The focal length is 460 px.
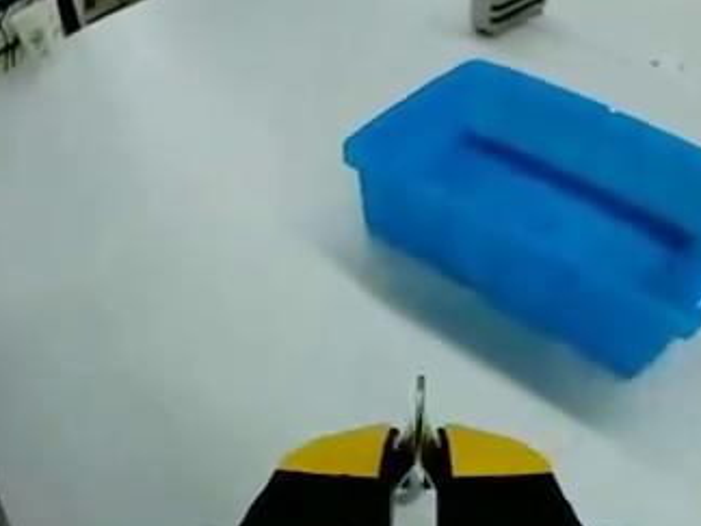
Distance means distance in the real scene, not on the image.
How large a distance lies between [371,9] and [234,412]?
43.8 cm

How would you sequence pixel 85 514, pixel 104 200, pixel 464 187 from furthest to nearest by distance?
pixel 104 200, pixel 464 187, pixel 85 514

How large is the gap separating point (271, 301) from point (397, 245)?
0.223 feet

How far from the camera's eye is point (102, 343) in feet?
0.679

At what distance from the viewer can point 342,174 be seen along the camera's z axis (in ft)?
0.889

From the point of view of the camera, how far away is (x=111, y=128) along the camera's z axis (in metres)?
0.336

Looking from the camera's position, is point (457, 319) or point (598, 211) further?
point (598, 211)

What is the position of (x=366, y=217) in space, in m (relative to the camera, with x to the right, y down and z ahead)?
(0.008, -0.023, 0.231)

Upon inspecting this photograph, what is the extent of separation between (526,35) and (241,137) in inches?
11.75

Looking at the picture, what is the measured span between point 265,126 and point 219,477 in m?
0.233

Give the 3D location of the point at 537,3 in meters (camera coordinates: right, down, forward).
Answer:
(0.196, -0.277, 0.404)

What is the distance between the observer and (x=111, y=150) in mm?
316

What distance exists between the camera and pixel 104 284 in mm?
231

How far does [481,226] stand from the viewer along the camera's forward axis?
0.173m

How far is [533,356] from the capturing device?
184mm

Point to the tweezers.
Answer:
(418, 410)

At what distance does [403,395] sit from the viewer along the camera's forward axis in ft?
0.594

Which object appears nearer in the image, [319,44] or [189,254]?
[189,254]
